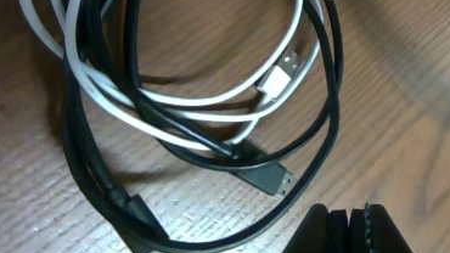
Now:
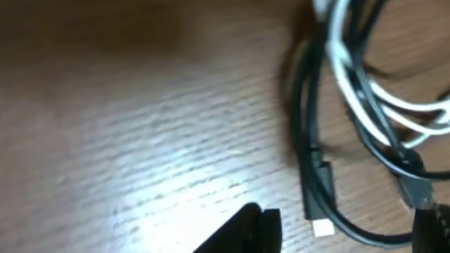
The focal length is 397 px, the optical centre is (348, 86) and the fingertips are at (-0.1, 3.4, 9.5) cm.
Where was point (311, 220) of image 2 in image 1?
out of view
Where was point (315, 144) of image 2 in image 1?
[113, 183]
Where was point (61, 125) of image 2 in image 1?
out of view
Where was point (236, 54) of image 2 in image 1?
out of view
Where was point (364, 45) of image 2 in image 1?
[130, 67]
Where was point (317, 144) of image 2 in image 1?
[119, 182]
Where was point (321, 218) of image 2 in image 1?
out of view
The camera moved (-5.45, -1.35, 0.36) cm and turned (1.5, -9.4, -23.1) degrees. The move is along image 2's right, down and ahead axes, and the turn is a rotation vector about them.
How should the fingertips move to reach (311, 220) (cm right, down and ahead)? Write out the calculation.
Same point in image 1: out of view, so can't triangulate
Depth ≈ 16.0 cm
Right of the camera = (x − centre x) × depth ÷ focal length = (311 − 348) × 16.0 ÷ 397 = -1.5 cm
Down from the camera = (y − centre y) × depth ÷ focal length = (220 − 86) × 16.0 ÷ 397 = 5.4 cm
Offset = (right, down, depth) − fingertips = (-1.5, 5.4, 16.0) − (-0.1, 3.4, 9.5) = (-1.4, 2.0, 6.5) cm
Between the fingers? no
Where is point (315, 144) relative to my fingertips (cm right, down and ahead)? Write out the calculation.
Same point in image 1: (113, 183)
Lens distortion: small
With the camera's turn undone = (113, 183) rotated by (-1.5, 9.4, 23.1) degrees = (173, 105)
Shift in x = 173 − 315 = -142 px
Pixels from centre = 173 − 348 = -175 px
Depth = (focal length × move right − pixels from centre × move ahead) ÷ shift = (397 × (-5.45) − (-175) × 0.36) ÷ (-142) = (-2163.65 − (-63)) ÷ (-142) = -2100.65 ÷ (-142) = 14.8 cm
Right of the camera = (x − centre x) × depth ÷ focal length = (315 − 348) × 14.8 ÷ 397 = -1.2 cm
Down from the camera = (y − centre y) × depth ÷ focal length = (144 − 86) × 14.8 ÷ 397 = 2.2 cm
Offset = (right, down, depth) − fingertips = (-1.2, 2.2, 14.8) − (-0.1, 3.4, 9.5) = (-1.1, -1.2, 5.3) cm
Between the fingers? no
